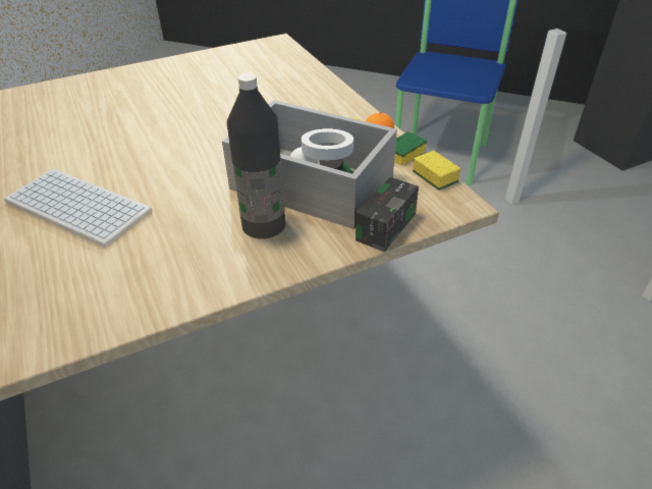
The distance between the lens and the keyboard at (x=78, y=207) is 110.8 centimeters.
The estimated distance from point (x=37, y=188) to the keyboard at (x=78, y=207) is 13.2 centimeters.
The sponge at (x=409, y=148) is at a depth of 123.7 centimeters.
